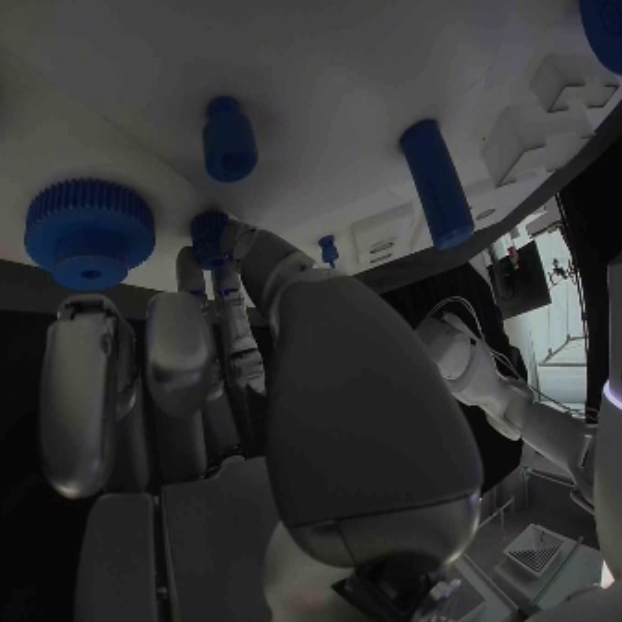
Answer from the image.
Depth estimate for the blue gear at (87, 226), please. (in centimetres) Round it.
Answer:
7cm
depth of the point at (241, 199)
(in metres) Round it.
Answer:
0.10m
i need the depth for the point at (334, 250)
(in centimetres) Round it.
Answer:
20cm
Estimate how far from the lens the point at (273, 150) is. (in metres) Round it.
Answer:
0.08m
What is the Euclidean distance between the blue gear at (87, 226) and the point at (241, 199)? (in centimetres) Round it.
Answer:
6cm
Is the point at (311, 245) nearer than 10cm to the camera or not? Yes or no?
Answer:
no
